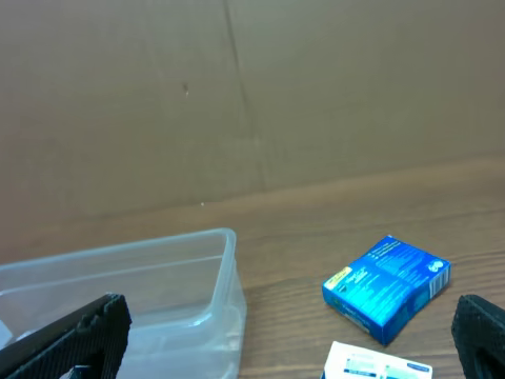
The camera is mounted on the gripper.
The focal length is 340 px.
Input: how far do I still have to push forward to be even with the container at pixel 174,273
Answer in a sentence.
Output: The axial distance from the jaws to the container is 9.6 in.
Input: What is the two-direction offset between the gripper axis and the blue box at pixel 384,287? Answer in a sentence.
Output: Aligning the claw with the blue box at pixel 384,287 in the gripper's frame takes 3.8 in right and 6.3 in down.
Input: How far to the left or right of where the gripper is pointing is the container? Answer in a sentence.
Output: Relative to the jaws, the side-to-side position of the container is 5.1 in left.
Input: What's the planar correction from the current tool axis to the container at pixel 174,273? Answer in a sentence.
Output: To line the gripper up with the container at pixel 174,273 in its own frame, it should move 5.1 in left and 7.1 in down.
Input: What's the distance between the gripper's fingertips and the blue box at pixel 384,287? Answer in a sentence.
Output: The distance separating the blue box at pixel 384,287 from the fingertips is 10.7 in.
